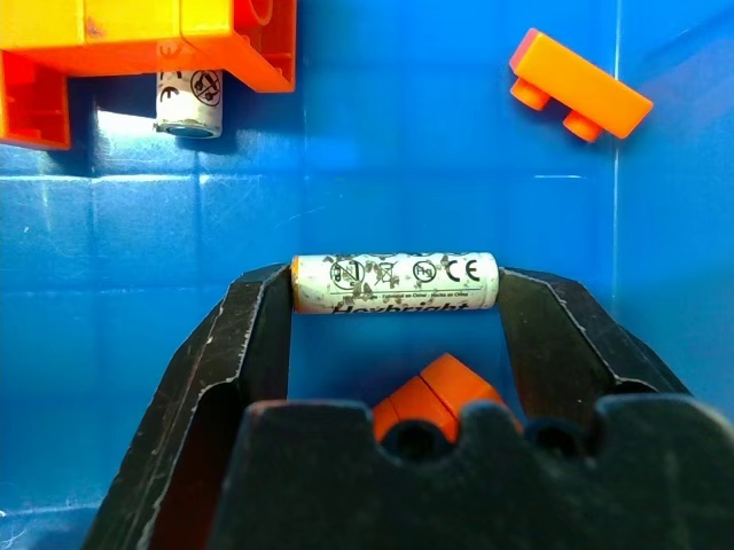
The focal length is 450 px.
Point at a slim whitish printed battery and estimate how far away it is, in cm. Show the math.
Position in the image: (393, 283)
Edges: (292, 285), (498, 279)
Size in the image = √((498 - 292)² + (285 - 279)²) = 206 px
Real size ≈ 4.9 cm
Depth = focal length × real size / size in the image = 450 × 4.9 / 206 = 10.7 cm
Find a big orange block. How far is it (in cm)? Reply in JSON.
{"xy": [149, 34], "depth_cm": 7.8}
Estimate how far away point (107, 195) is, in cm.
11.2
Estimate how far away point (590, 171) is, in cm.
12.2
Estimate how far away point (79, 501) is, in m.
0.115
